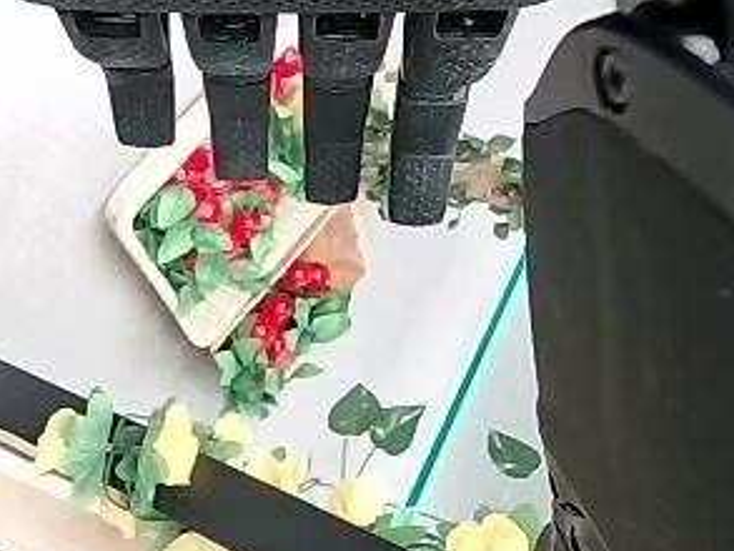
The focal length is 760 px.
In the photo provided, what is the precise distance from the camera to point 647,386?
0.262 feet

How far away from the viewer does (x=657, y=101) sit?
68 millimetres

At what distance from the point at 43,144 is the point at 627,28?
2.754 ft

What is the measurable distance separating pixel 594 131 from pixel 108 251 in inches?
36.55

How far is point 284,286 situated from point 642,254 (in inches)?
45.18

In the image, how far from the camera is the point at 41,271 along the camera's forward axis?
0.851m

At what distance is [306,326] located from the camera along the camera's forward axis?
1261mm

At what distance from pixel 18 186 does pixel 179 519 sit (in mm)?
621

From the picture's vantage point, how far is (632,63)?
0.230ft

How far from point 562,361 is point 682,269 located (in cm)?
2.8

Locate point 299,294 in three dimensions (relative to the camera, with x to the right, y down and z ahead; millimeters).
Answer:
(-108, 28, 1242)

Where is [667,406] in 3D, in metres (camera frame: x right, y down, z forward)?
(0.029, 0.012, 0.078)

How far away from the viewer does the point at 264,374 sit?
1.170m

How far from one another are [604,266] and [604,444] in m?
0.022

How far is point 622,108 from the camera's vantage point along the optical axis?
0.073 meters

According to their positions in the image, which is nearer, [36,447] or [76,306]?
[36,447]

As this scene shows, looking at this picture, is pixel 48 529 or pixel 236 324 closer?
pixel 48 529

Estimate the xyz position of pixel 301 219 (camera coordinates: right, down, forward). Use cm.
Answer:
(-9.9, -9.0, 117.2)

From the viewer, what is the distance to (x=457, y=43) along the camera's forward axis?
0.389 feet

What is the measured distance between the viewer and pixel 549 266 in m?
0.093
